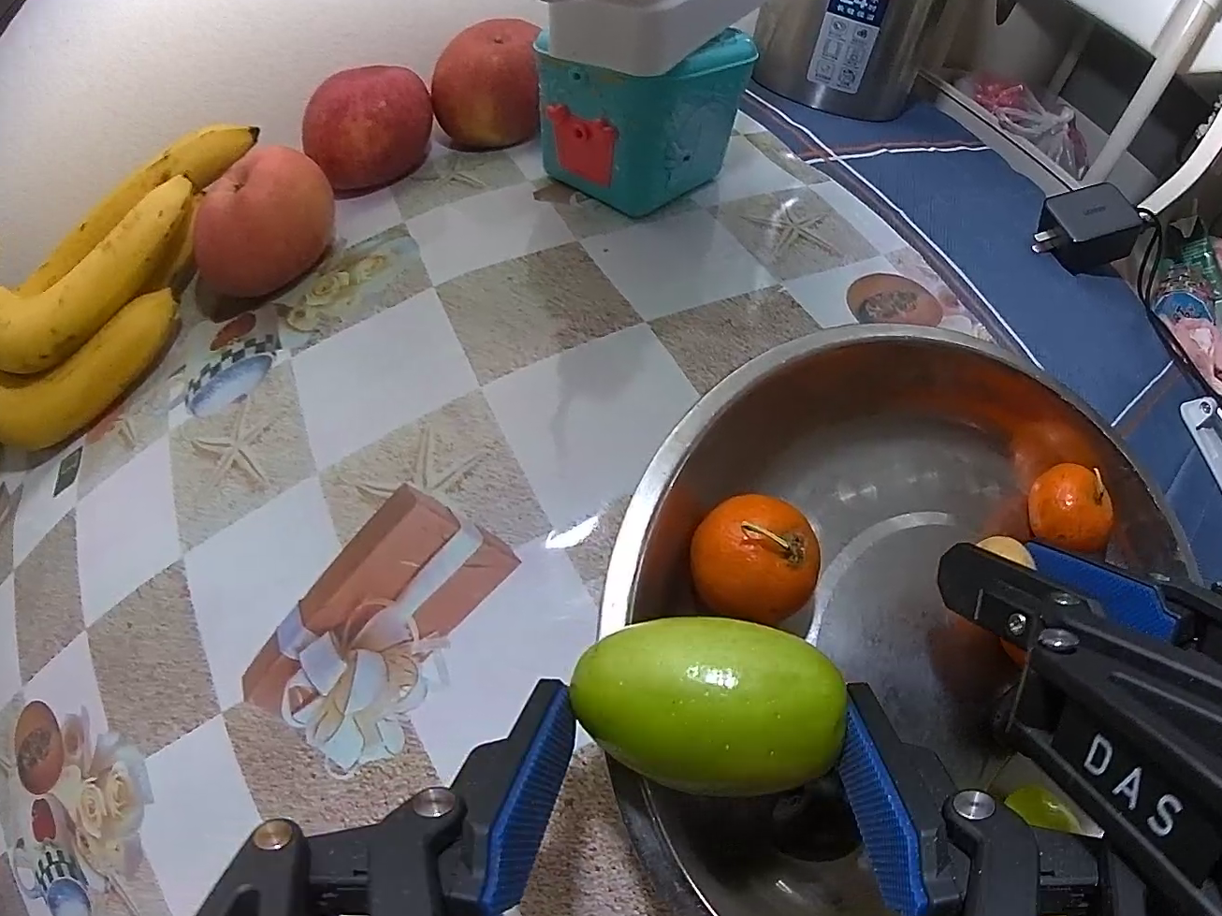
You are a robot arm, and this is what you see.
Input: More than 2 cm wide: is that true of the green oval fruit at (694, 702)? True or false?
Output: true
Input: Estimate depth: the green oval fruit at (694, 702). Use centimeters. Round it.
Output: 10 cm
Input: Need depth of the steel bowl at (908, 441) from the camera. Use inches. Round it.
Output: 8 in
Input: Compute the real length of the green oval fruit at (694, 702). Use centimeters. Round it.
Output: 5 cm
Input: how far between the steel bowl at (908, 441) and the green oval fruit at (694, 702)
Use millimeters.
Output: 149 mm
